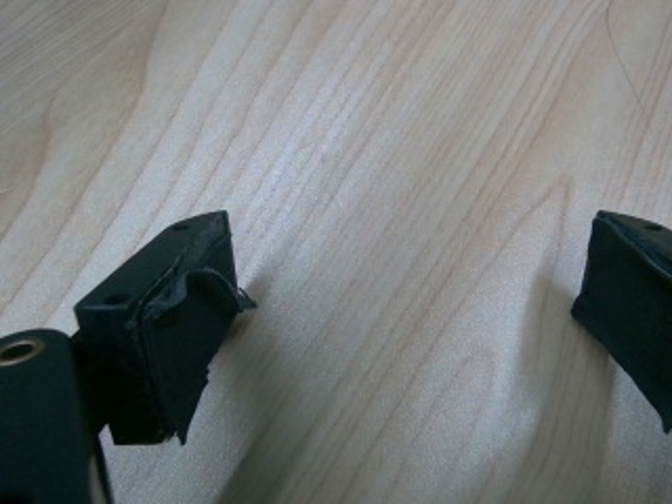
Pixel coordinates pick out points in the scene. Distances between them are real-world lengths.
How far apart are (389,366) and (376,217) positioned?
3.6 cm

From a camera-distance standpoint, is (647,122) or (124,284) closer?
(124,284)

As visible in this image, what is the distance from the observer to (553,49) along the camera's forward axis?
0.425 feet

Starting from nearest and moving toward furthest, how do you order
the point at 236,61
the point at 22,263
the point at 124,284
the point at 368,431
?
the point at 124,284
the point at 368,431
the point at 22,263
the point at 236,61

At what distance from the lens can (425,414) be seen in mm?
91

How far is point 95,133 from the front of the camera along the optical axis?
0.419 feet

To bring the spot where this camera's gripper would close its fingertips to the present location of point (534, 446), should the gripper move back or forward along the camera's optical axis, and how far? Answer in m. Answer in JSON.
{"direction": "back", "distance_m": 0.024}

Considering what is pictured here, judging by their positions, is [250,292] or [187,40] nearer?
[250,292]

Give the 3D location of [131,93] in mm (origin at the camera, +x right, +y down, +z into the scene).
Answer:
(-57, -45, 133)

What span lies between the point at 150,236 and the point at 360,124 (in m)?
0.06

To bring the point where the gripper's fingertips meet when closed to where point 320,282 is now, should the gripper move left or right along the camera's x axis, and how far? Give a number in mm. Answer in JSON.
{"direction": "left", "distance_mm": 24}

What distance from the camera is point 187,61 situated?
13.7 centimetres

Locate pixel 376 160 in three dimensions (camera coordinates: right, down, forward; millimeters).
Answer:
(11, -24, 118)

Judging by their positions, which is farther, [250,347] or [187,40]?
[187,40]

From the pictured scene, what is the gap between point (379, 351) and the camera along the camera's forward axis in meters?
0.10

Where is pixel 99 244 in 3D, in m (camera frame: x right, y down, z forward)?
(-0.056, -0.002, 0.113)

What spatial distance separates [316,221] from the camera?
11.2 centimetres

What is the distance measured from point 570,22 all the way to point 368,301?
10.9 centimetres

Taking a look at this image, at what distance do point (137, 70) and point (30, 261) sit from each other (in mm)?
61

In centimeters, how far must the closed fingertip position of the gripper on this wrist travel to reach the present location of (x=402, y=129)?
3.7

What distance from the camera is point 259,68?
5.26 inches

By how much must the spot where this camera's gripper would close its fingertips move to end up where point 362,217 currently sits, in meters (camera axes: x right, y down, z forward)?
(-0.014, -0.010, 0.001)

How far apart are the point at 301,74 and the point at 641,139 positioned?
0.10m

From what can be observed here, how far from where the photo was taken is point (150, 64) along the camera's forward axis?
0.14 meters

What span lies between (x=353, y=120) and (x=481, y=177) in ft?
0.12

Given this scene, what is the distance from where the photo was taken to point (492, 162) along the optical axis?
11.5 cm

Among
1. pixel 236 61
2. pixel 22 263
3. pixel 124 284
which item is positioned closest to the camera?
pixel 124 284
